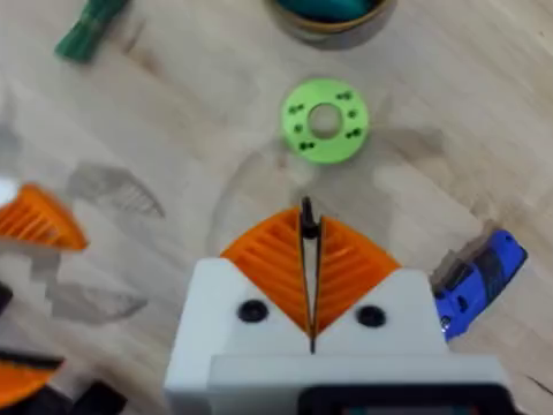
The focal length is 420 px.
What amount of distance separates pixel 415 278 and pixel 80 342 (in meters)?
0.450

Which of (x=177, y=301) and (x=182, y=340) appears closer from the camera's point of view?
(x=182, y=340)

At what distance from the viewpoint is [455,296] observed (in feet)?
1.427

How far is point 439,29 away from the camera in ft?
1.419

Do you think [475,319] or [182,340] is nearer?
[182,340]

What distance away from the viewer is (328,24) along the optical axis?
0.339 meters

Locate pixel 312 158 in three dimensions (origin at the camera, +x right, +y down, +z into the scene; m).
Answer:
(0.038, -0.051, 0.434)

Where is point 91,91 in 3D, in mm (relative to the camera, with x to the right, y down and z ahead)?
(-192, -121, 448)

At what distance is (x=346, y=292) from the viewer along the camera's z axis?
0.509 ft

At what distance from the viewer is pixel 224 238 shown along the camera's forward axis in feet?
1.531

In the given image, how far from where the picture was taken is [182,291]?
476 mm

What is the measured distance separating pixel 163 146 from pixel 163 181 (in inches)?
1.45

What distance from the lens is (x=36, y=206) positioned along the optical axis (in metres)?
0.290

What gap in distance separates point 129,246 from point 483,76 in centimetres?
42.4

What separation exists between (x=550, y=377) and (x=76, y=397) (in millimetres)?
551

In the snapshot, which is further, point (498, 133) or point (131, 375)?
point (131, 375)

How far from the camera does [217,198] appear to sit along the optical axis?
461 mm

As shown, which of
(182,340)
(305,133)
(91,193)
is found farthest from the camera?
(91,193)

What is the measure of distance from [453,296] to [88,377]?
0.415m

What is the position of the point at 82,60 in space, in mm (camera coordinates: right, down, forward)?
(-199, -152, 442)

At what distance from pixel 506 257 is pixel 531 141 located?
13.3 centimetres

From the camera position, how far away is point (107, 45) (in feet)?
1.448

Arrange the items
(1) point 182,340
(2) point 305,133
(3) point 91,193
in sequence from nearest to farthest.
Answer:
(1) point 182,340, (2) point 305,133, (3) point 91,193
